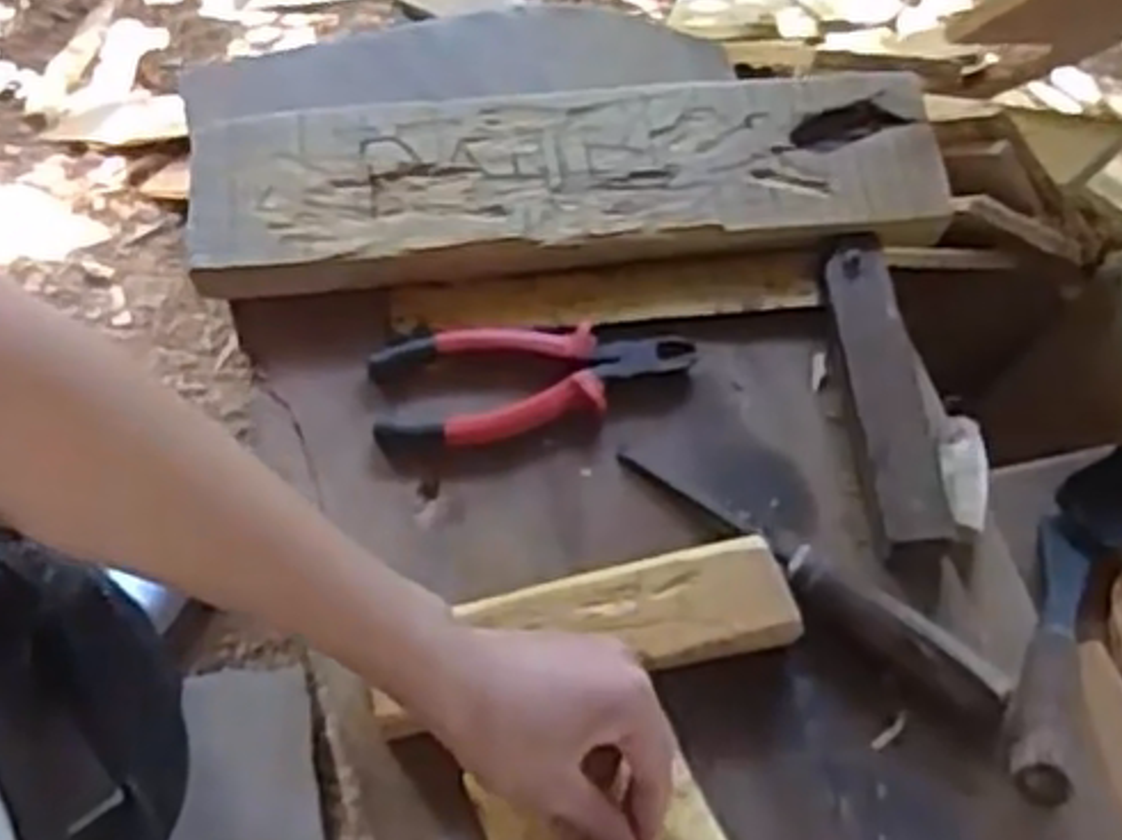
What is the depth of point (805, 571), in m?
0.71
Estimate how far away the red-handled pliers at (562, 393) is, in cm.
77.4
